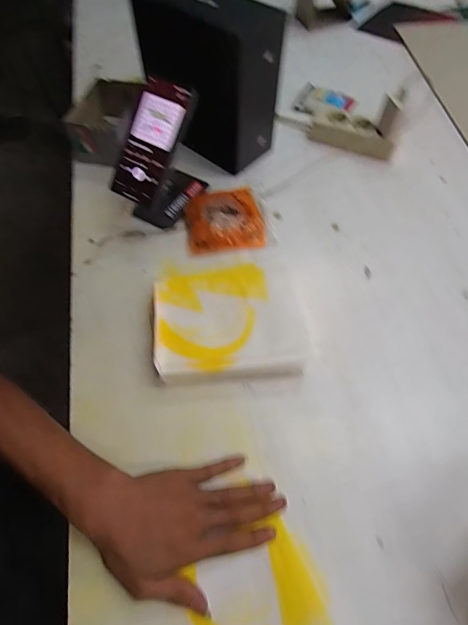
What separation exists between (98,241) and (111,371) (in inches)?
8.74

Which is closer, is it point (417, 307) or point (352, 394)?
point (352, 394)

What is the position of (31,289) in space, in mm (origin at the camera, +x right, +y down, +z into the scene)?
(-836, -101, 1520)

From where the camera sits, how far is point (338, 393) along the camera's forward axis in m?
0.476

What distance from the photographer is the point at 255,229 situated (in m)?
0.581

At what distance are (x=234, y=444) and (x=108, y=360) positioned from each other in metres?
0.195

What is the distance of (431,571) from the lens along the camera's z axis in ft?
1.271

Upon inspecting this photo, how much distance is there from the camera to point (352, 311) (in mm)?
532

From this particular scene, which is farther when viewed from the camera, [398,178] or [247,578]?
[398,178]

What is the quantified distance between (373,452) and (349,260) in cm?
26.9

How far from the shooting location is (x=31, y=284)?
4.997 ft

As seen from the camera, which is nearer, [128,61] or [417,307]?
[417,307]

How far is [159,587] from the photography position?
0.368 meters

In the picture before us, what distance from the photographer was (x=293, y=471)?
1.403 feet

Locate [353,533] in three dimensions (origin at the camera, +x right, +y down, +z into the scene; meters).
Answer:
(0.119, 0.218, 0.403)

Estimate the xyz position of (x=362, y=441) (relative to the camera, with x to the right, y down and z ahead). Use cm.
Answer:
(14.5, 14.3, 44.7)

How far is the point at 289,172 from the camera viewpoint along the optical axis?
64.0 cm

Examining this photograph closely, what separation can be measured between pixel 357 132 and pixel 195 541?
2.209ft

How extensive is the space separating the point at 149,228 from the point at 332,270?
29.7 centimetres

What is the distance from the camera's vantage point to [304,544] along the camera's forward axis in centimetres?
39.8

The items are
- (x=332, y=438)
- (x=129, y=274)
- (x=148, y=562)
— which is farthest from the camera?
(x=129, y=274)

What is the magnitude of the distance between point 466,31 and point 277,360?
0.883 metres

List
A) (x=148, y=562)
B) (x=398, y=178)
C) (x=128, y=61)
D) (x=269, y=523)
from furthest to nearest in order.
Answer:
1. (x=128, y=61)
2. (x=398, y=178)
3. (x=269, y=523)
4. (x=148, y=562)
